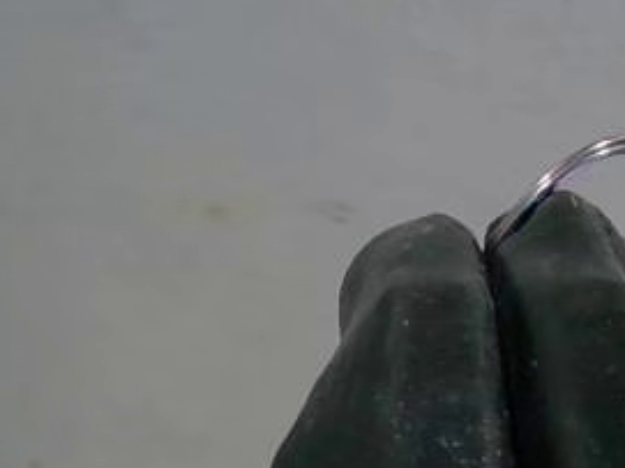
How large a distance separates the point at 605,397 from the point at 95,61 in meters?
0.506

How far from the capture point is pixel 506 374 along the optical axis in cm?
6.8

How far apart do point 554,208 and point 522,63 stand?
456 millimetres

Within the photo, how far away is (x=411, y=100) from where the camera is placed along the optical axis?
540mm

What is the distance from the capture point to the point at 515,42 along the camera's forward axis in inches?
20.70

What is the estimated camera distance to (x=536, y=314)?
0.071m

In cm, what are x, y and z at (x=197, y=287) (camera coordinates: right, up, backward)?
(-7.1, -3.2, -59.3)

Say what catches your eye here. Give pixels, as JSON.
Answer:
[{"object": "keys", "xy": [596, 180]}]

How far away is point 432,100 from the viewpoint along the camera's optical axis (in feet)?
1.771

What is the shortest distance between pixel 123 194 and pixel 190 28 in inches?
4.32

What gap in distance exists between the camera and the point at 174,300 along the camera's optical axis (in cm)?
59.7

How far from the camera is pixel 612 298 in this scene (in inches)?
2.77

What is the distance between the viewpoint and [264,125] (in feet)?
1.801

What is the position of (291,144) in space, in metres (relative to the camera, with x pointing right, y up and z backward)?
(-0.012, 0.053, -0.553)
